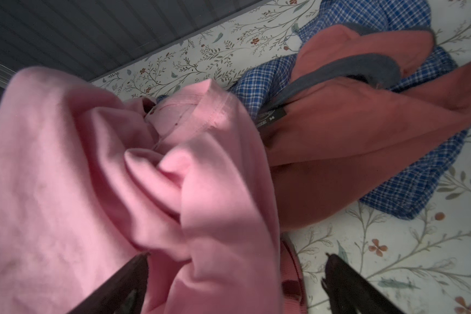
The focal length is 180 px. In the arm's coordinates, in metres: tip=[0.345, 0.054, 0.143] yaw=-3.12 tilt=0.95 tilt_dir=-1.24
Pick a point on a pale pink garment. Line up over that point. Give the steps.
Pale pink garment: at (89, 199)
Spot straight below the gripper: (279, 253)
Error right in the image ≈ -0.073 m
Error up in the image ≈ 0.031 m
Image right, in the arm's axes = (cos(yaw), sin(yaw)) = (cos(-3.12), sin(-3.12)) = (-1.000, -0.022)
Image up, in the arm's axes = (-sin(yaw), cos(yaw)) = (0.022, -1.000)
Move = error right * image right + error up * image up = -0.073 * (-1.000, -0.022) + 0.031 * (0.022, -1.000) = (0.074, -0.029) m
Goal = tip + move = (0.345, 0.054) + (0.074, -0.029) = (0.419, 0.025) m
Length of the move = sqrt(0.074^2 + (-0.029)^2) = 0.079 m
Lined up before the move (within 0.02 m)? 0.079 >= 0.02, so no
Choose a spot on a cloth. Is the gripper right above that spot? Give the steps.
Cloth: at (379, 128)
Spot straight below the gripper: (279, 253)
Error right in the image ≈ 0.100 m
Error up in the image ≈ 0.086 m
Image right, in the arm's axes = (cos(yaw), sin(yaw)) = (cos(-3.12), sin(-3.12)) = (-1.000, -0.022)
Image up, in the arm's axes = (-sin(yaw), cos(yaw)) = (0.022, -1.000)
Move = error right * image right + error up * image up = 0.100 * (-1.000, -0.022) + 0.086 * (0.022, -1.000) = (-0.098, -0.088) m
Goal = tip + move = (0.345, 0.054) + (-0.098, -0.088) = (0.247, -0.034) m
Length of the move = sqrt((-0.098)^2 + (-0.088)^2) = 0.132 m
Lined up (within 0.02 m)? 0.132 >= 0.02, so no
